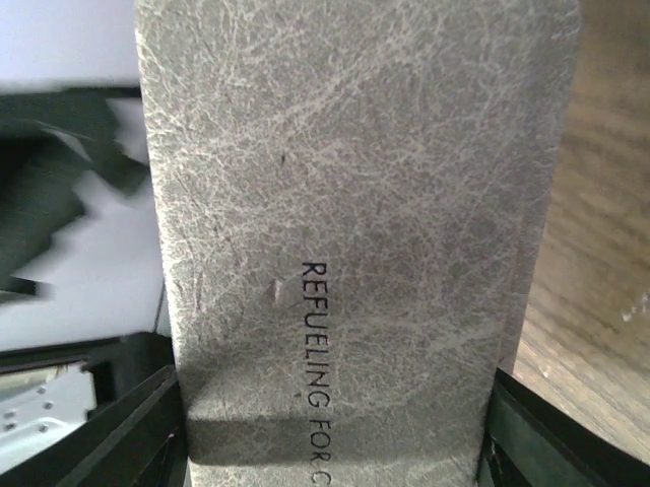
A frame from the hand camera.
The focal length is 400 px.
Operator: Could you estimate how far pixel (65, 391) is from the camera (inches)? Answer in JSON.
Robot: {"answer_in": 13.7}
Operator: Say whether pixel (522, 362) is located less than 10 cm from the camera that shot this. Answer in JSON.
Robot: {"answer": false}
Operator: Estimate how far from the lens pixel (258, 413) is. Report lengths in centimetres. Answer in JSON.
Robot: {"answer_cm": 7.9}
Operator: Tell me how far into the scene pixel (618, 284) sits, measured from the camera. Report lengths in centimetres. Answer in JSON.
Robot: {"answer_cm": 17.5}
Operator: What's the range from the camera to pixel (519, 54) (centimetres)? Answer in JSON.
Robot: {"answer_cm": 6.0}
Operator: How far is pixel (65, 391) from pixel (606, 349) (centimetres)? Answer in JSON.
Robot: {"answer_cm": 40.5}
